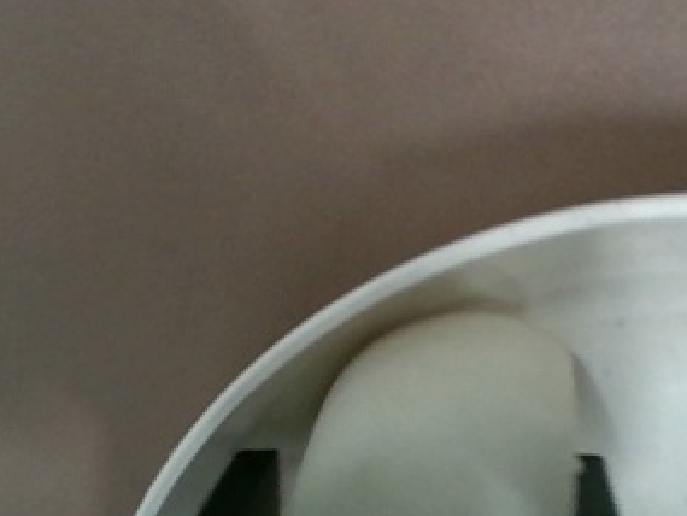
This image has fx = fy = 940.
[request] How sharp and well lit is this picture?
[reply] It is soft, grainy and rather dimly lit.
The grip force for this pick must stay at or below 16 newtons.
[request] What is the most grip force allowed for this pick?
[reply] 16 newtons
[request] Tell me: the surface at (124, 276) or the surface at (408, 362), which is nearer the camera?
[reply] the surface at (408, 362)
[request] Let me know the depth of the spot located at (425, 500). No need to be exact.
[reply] about 13 cm
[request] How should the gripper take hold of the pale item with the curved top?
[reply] Close gently on its two sides, in case it is soft, and lift it clear of the rim.
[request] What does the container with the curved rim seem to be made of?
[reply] It looks like pale metal or smooth plastic, but the blur makes it hard to be certain.
